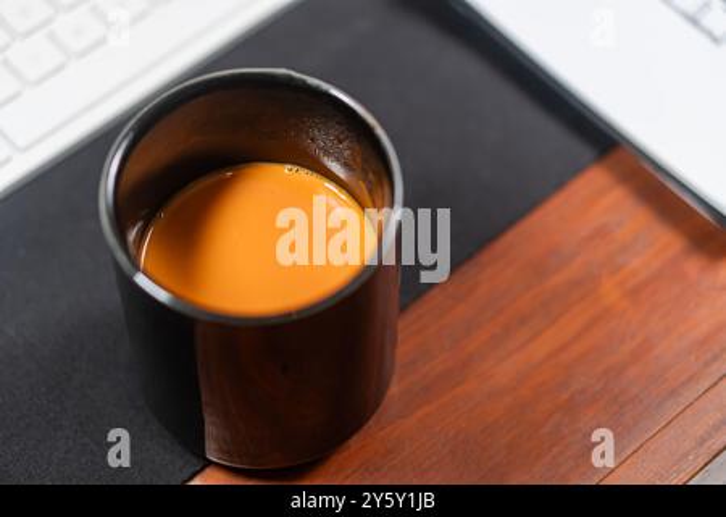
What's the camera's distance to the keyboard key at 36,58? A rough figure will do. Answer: ~546 mm
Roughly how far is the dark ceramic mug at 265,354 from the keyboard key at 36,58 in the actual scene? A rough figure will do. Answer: ~150 mm
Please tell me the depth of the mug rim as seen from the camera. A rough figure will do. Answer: ~467 mm
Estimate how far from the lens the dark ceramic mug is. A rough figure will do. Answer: ~445 mm
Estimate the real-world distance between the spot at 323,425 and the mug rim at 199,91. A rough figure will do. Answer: ~96 mm
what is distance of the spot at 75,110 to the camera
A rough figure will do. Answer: ~546 mm
